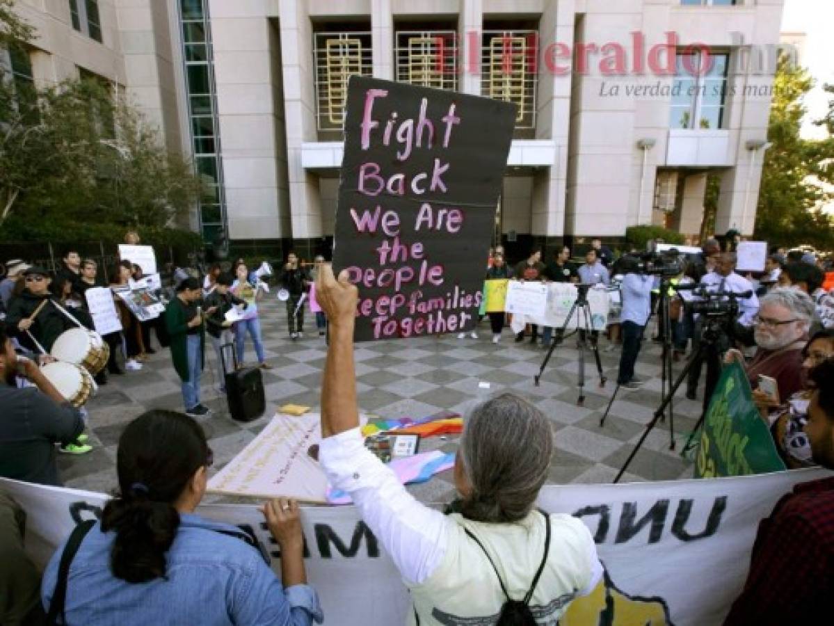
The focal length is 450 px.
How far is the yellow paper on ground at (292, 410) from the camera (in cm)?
476.2
